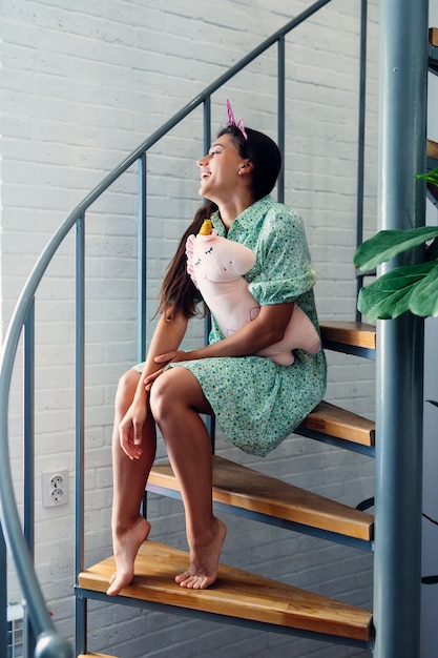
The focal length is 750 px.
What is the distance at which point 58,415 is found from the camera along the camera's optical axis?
8.41 feet

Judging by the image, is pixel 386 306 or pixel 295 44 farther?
pixel 295 44

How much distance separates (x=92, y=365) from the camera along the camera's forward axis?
2648 millimetres

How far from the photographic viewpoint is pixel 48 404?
100 inches

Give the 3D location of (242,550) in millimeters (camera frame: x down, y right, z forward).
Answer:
(891, 93, 3041)

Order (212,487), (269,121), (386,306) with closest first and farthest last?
1. (386,306)
2. (212,487)
3. (269,121)

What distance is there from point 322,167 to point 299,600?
1.86 meters

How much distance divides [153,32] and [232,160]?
0.87m

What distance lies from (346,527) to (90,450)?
105 cm

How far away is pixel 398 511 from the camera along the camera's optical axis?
1.88 meters

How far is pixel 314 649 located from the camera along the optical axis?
128 inches

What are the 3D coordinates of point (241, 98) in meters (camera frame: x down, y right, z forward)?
(-0.89, 0.09, 2.93)

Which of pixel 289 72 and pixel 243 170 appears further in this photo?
pixel 289 72

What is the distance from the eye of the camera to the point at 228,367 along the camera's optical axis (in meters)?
1.96

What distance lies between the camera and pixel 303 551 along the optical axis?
3236mm

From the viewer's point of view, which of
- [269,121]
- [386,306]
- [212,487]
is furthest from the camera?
[269,121]

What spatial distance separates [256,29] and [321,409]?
1608 mm

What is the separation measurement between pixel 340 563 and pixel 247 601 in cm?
158

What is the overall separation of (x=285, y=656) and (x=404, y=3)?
8.31ft

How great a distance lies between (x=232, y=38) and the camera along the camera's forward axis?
9.47 feet

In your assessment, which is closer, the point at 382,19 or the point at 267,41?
the point at 382,19

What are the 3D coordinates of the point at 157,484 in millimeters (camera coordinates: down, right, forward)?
(454, -182, 2211)

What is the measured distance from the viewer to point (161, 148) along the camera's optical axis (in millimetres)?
2756
